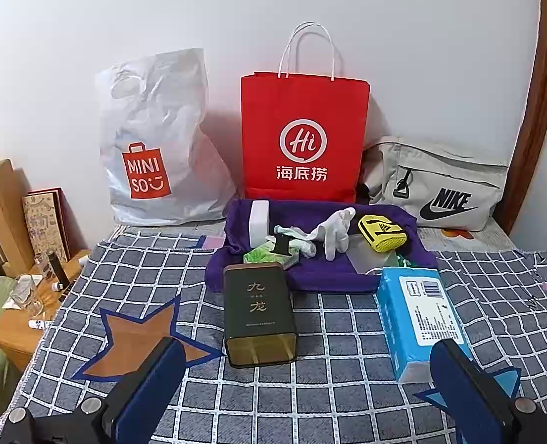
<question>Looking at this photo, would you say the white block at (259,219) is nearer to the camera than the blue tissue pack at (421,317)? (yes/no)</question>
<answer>No</answer>
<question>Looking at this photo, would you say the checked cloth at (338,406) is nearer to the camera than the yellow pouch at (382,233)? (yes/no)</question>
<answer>Yes</answer>
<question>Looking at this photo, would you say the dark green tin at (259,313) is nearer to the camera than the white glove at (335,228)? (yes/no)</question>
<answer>Yes</answer>
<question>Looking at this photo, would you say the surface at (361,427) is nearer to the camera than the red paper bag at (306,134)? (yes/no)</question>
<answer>Yes</answer>
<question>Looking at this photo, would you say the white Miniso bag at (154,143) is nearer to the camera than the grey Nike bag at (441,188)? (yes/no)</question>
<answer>Yes</answer>
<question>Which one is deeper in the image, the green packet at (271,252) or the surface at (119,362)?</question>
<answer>green packet at (271,252)</answer>
